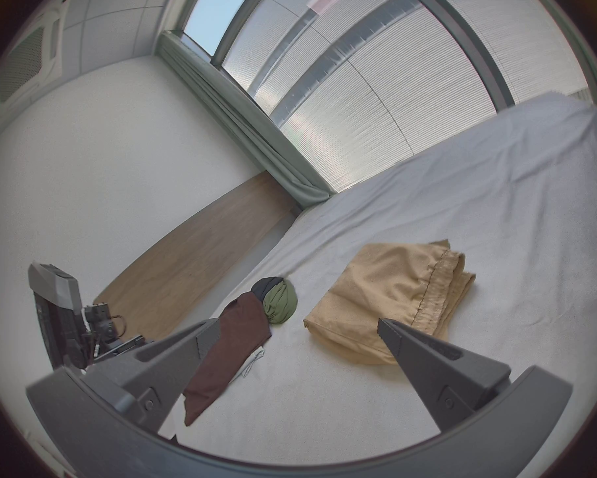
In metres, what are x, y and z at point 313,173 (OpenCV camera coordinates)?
(0.115, -0.483, 1.213)

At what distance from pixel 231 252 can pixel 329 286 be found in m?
0.763

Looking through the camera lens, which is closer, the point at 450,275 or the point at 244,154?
the point at 450,275

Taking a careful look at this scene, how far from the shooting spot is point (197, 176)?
102.6 centimetres

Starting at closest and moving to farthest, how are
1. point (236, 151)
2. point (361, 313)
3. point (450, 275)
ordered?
1. point (450, 275)
2. point (361, 313)
3. point (236, 151)

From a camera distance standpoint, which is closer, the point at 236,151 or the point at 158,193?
the point at 158,193

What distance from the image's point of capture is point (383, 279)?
0.268m

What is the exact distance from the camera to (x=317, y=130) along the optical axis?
3.509 feet

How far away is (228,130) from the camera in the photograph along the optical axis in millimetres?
1249

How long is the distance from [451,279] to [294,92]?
1.365 meters

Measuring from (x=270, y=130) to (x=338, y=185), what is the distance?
2.147 feet

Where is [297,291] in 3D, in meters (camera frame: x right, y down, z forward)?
(-0.002, 0.158, 0.502)

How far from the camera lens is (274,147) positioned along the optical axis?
116.8 cm

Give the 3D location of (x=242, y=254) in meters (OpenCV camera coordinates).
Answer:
(-0.352, 0.099, 1.042)

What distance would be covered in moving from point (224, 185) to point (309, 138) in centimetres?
69.9

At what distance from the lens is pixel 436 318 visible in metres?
0.157

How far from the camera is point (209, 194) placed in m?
1.046

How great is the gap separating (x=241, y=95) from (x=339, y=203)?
3.636ft

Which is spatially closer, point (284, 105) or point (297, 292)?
point (297, 292)

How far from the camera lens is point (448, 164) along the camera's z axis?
17.61 inches

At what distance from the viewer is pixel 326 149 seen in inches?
44.28

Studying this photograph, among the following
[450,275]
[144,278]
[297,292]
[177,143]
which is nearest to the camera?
[450,275]

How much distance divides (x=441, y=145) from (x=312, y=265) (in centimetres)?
86.0
